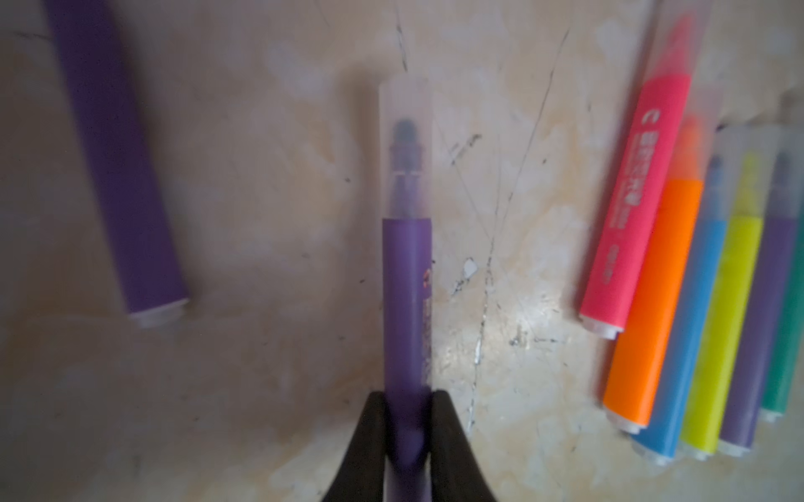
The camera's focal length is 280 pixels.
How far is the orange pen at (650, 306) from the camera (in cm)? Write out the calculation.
Physical span ~ 14.2 cm
Edges: (621, 429), (702, 88)
Apparent span = sqrt((702 - 621)**2 + (429 - 88)**2) = 350 px
Depth = focal length * physical span / apparent span = 280 * 14.2 / 350 = 11.4 cm
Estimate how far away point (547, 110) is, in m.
0.11
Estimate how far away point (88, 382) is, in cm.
9.8
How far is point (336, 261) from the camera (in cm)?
10.6
